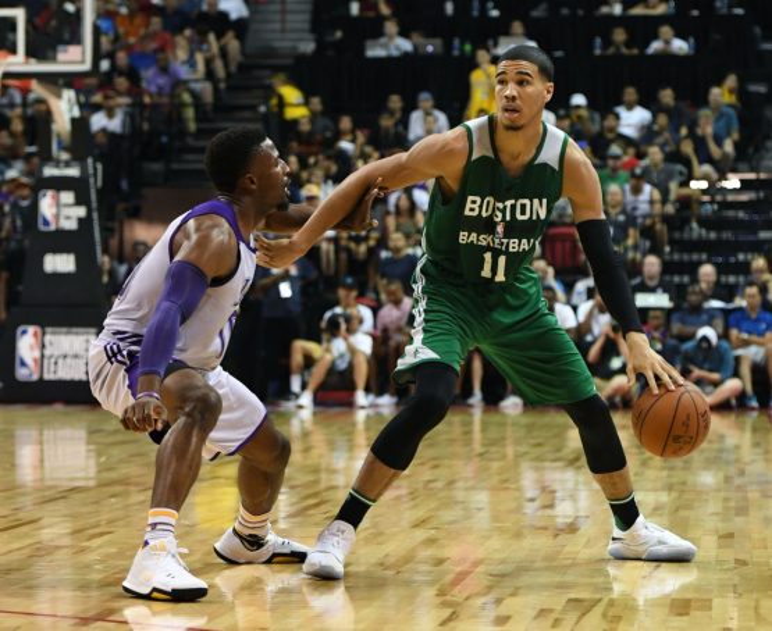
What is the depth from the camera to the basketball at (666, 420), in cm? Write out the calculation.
Edge pixels: (631, 420), (711, 420)
True span across the view ~ 31.1 cm
Apparent span = 711 - 631 = 80 px
Focal length ~ 1500 px
Distance from the camera = focal length * true span / apparent span = 1500 * 31.1 / 80 = 583.1 cm
